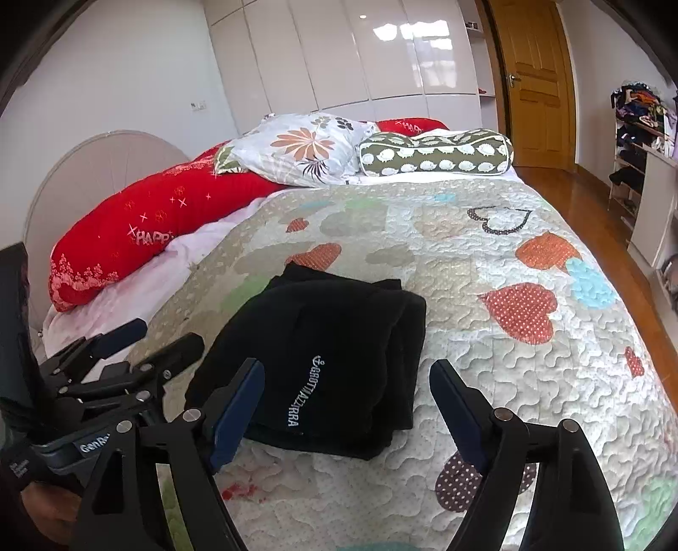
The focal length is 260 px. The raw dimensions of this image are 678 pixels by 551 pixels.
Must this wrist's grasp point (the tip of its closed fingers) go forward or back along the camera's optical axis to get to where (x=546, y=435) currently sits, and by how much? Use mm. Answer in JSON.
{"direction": "back", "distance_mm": 72}

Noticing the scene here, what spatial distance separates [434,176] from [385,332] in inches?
21.10

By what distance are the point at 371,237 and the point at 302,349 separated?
0.845ft

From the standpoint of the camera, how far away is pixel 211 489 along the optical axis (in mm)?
44

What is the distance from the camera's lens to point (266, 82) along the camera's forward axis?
1663 millimetres

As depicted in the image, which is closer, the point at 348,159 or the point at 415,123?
the point at 348,159

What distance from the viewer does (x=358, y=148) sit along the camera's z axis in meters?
0.640

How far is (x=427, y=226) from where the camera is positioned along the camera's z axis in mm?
409

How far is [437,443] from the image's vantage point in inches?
6.71

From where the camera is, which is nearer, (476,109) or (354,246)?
(354,246)

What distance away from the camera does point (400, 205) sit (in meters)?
0.478

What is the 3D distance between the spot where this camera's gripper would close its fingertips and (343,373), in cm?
7.2

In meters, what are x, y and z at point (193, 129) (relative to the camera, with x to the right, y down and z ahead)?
(-1.239, -1.322, 1.536)

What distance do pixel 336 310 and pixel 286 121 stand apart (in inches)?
31.73

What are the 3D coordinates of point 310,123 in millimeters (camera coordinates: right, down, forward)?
(-117, -557, 724)

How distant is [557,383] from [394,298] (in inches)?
6.97

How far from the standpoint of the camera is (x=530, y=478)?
4.64 inches

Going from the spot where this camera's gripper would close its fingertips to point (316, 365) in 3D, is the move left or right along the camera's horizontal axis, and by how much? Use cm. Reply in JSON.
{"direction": "left", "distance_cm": 2.5}

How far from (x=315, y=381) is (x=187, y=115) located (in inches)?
90.29

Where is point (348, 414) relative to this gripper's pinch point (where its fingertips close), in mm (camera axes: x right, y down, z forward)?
(0, 51, 43)

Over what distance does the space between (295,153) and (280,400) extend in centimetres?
66.5

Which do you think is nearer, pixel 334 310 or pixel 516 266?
pixel 334 310

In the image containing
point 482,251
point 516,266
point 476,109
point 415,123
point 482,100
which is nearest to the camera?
point 516,266

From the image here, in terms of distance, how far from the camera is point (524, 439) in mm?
57

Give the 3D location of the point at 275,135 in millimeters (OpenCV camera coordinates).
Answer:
(-212, -472, 666)

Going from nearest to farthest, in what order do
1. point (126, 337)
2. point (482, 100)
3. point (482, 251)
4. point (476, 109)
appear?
point (126, 337)
point (482, 251)
point (476, 109)
point (482, 100)

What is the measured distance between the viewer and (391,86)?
5.030 feet
